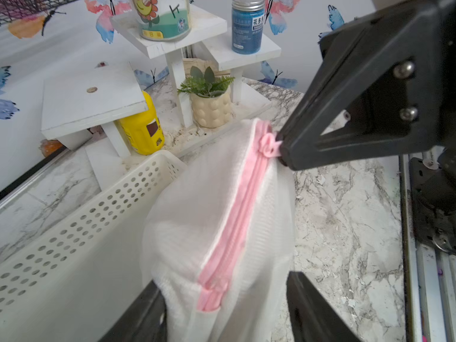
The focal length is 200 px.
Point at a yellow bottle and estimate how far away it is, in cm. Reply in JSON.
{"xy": [142, 129], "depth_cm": 39.6}
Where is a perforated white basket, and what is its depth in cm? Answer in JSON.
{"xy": [65, 247], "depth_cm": 30.4}
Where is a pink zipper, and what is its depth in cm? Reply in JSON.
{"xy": [237, 213], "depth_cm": 8.6}
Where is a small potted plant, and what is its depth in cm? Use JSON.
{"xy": [209, 106], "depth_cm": 45.6}
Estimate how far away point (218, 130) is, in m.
0.50
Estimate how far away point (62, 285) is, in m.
0.31
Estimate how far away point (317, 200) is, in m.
0.41
